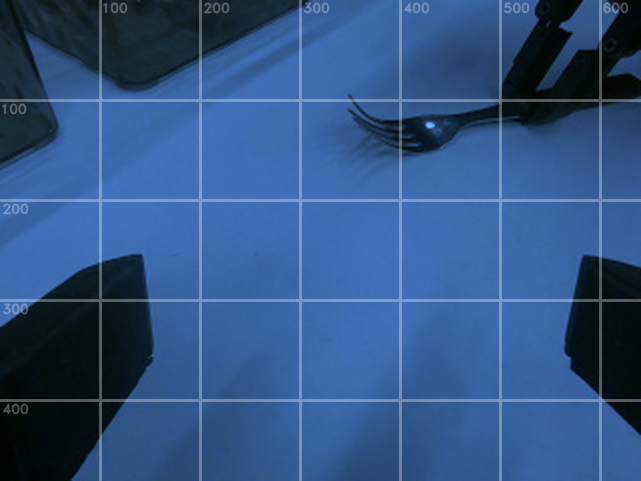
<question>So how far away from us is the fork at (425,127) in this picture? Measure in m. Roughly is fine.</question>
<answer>0.21 metres</answer>
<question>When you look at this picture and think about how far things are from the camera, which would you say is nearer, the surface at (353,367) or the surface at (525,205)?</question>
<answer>The surface at (353,367)</answer>
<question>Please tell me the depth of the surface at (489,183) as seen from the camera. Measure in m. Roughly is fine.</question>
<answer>0.19 metres</answer>
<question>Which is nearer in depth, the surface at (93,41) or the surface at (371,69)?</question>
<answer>The surface at (93,41)</answer>
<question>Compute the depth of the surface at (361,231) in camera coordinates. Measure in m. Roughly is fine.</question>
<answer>0.17 metres</answer>
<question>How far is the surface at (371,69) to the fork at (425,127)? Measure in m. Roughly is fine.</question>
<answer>0.06 metres</answer>
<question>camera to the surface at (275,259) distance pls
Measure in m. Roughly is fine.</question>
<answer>0.15 metres</answer>
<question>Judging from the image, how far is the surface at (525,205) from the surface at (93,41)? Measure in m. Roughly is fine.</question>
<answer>0.20 metres</answer>
